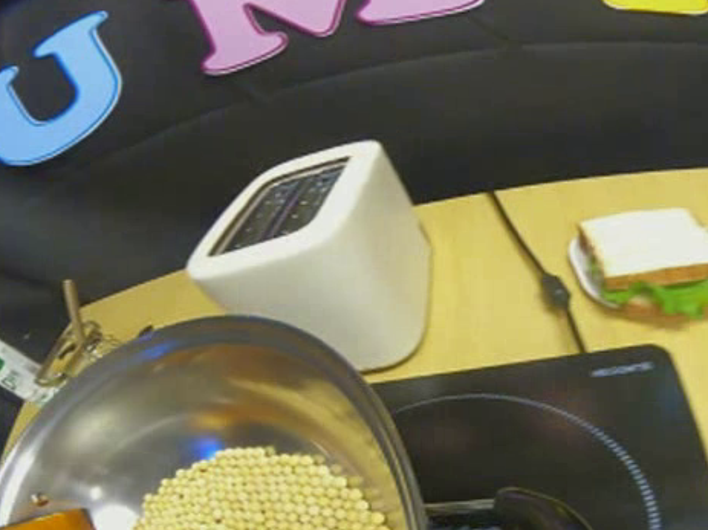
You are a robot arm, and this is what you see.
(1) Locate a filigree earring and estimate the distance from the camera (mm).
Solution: I can't tell, because I don't see any filigree earring.
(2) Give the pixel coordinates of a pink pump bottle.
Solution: I can't see the pink pump bottle here.
(3) Find the pot and give the pixel.
Solution: (202, 486)
(4) In this picture, how far from the camera is the sandwich? In mm, please. Reply in plain English.
Solution: I'd estimate 271 millimeters.
(5) At which pixel can you see the black cooktop, and how far away, in mm?
Solution: (586, 428), 192 millimeters
